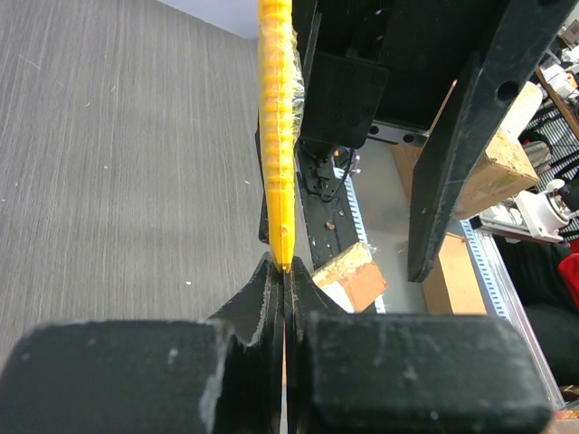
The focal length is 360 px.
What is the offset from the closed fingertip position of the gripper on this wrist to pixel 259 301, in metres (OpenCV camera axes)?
(-0.005, 0.003, -0.057)

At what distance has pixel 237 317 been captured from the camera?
81 mm

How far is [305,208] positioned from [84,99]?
1.132ft

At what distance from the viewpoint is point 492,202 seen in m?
0.754

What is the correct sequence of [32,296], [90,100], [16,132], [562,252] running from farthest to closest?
[562,252] → [90,100] → [16,132] → [32,296]

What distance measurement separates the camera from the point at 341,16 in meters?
0.158

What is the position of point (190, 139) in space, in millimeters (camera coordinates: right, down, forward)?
(-146, -116, 518)

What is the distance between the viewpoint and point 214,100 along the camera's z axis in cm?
58.4

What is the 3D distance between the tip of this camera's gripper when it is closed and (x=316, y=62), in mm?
95

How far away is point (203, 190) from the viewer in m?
0.490

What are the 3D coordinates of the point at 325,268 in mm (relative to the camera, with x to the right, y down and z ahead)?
(44, 63, 447)

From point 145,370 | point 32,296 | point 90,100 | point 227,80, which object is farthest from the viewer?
point 227,80

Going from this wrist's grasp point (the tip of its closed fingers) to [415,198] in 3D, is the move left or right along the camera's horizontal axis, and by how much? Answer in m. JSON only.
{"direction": "right", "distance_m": 0.063}

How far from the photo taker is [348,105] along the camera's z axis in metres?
0.178

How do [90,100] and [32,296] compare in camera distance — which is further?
[90,100]

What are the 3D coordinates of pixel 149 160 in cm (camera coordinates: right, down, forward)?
(-18.5, -7.7, 46.6)

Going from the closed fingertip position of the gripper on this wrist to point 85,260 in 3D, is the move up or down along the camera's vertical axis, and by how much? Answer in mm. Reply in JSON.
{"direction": "down", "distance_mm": 26}

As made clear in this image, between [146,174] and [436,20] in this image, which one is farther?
[146,174]

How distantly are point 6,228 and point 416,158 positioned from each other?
0.679 metres

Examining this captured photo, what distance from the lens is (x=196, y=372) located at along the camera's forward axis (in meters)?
0.031

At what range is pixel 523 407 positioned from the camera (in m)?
0.029

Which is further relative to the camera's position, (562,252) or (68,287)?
(562,252)

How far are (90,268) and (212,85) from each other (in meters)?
0.369

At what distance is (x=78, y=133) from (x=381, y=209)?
1.685 feet

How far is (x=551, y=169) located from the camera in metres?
3.117

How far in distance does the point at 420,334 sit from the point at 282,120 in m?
0.077

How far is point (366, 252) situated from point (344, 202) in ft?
0.525
